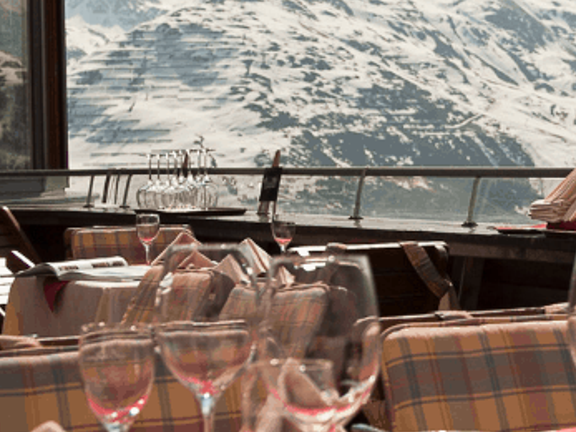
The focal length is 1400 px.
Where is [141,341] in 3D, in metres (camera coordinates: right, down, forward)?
(-0.13, 0.11, 1.32)

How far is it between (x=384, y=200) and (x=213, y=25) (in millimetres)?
74656

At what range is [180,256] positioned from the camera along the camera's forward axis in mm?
2095

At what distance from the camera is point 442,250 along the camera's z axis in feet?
11.9

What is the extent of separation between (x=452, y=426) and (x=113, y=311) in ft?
2.05

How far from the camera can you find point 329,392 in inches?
41.3

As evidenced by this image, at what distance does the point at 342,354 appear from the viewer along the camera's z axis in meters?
1.08

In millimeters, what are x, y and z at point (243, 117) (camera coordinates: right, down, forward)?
(-2316, -5313, 76512)

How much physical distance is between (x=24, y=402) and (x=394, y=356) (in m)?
0.49

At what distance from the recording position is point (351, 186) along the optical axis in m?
5.85

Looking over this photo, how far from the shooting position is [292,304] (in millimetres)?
1098

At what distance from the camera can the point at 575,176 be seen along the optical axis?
4014mm

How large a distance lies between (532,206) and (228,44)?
7522cm

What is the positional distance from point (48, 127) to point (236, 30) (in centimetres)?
6945

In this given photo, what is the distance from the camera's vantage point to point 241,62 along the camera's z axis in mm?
78396

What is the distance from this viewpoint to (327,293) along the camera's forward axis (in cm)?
109

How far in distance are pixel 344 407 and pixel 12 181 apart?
8.22 m

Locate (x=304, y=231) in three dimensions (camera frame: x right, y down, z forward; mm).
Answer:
(69, 60, 5499)
